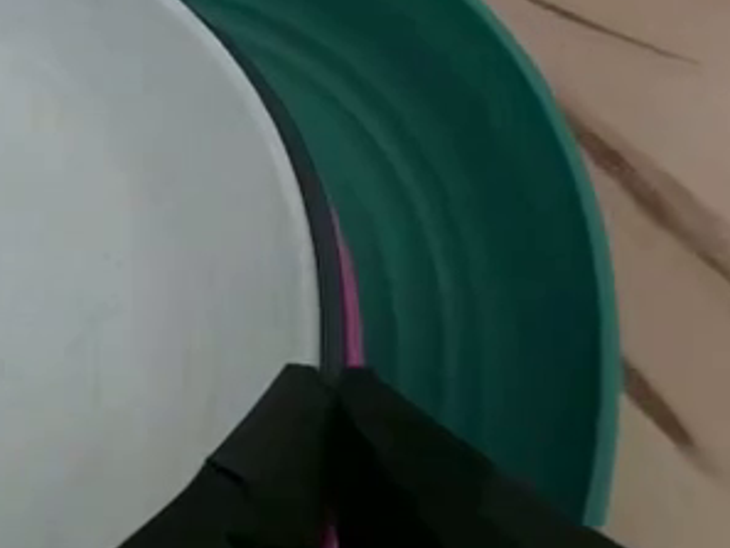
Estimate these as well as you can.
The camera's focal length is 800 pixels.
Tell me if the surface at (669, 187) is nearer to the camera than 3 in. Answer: No.
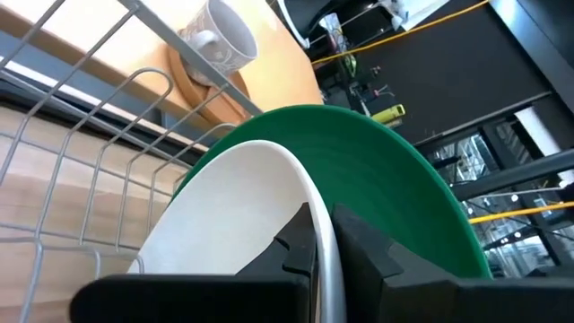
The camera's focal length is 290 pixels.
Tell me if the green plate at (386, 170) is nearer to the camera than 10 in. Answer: Yes.
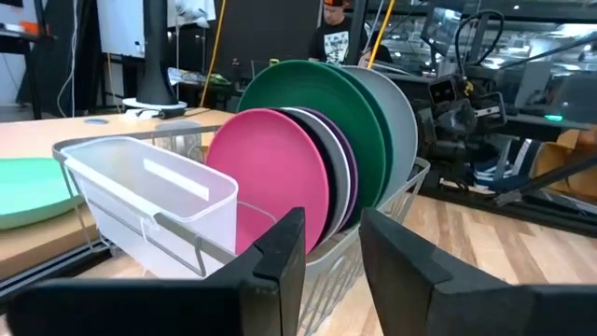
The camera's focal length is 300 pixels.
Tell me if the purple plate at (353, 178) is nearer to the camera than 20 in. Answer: Yes.
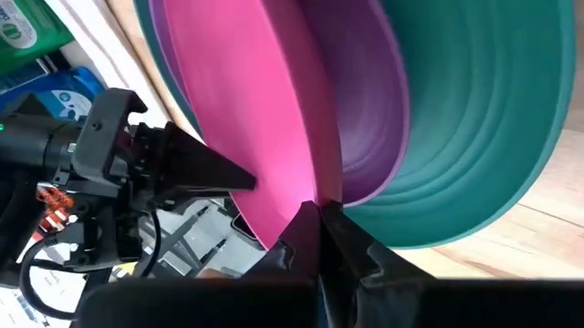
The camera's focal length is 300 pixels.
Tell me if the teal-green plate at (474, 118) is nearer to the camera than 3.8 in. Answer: No.
